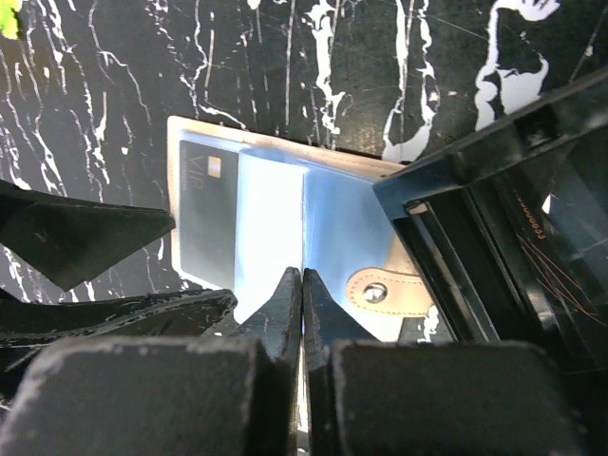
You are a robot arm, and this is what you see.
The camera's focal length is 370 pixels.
- Please compute the straight-line distance between the point at column 161, row 162 and the point at column 30, row 351. I need it in centimeters.
- I get 14.6 cm.
- How far is the point at column 52, row 131 from me, looking through this camera? I need it in centimeters.
- 28.6 cm from the camera.
- How far from the point at column 33, row 20 is the point at column 52, row 131? I need it in centimeters.
- 7.6 cm
